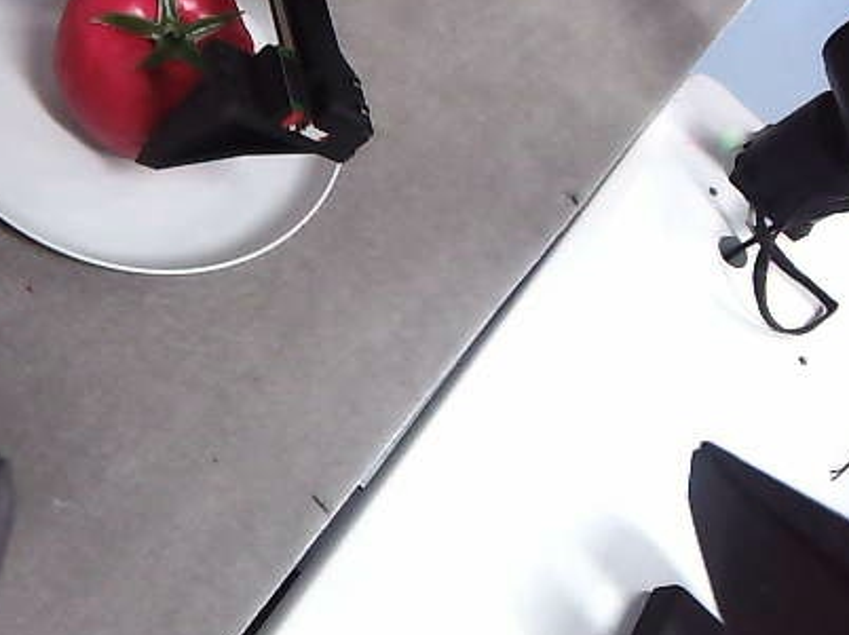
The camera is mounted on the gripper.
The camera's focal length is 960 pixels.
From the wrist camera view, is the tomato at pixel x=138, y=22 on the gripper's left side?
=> Yes.
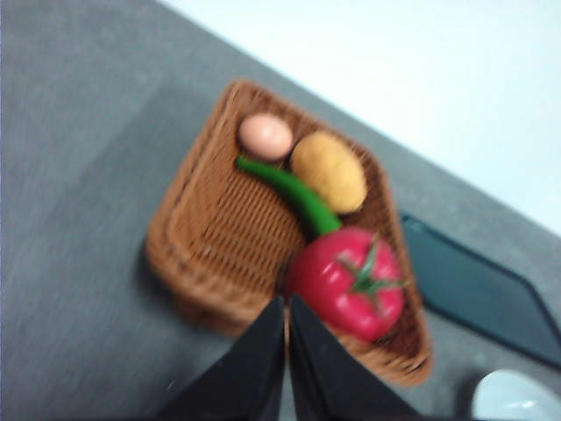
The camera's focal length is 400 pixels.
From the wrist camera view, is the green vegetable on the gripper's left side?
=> No.
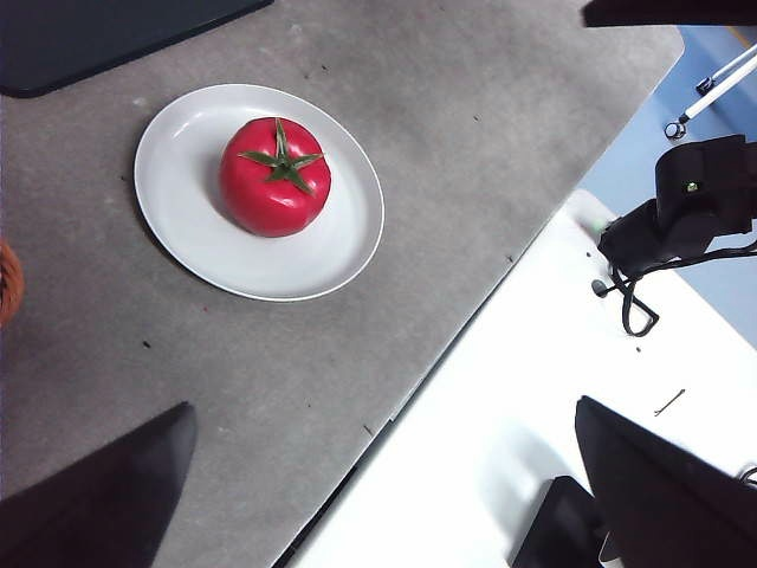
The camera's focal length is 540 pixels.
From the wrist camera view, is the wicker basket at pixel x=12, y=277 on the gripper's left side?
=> Yes.
